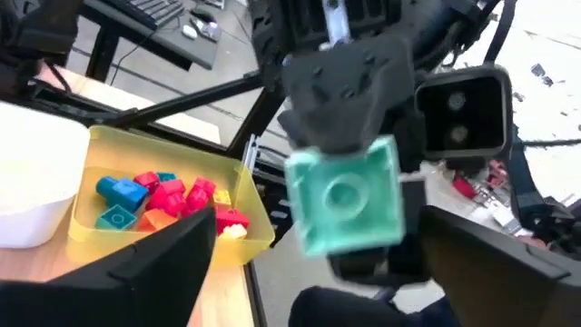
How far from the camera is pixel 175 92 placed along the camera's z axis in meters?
2.427

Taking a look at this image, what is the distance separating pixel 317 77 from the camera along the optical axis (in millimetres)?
133

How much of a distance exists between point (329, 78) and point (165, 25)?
94.8cm

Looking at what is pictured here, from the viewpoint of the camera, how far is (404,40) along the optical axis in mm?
125

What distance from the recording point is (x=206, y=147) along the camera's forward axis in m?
0.601

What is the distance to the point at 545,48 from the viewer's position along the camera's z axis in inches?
126.00

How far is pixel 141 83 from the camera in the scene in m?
2.228

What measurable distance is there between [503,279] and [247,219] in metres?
0.440

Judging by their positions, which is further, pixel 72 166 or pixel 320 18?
pixel 72 166

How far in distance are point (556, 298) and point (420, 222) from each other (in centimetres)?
4.9

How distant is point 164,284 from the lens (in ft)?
0.236

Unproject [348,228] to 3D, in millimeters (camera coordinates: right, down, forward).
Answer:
(18, 20, 94)

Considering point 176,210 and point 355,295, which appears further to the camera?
point 355,295

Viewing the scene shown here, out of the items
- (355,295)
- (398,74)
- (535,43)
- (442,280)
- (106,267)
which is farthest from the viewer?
(535,43)

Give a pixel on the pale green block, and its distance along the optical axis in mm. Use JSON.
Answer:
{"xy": [349, 193], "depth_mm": 92}

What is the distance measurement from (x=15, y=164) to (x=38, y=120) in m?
0.058

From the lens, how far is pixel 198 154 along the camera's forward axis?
0.512 metres

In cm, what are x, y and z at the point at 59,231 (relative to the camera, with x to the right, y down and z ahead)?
(-26.9, 7.5, 33.5)
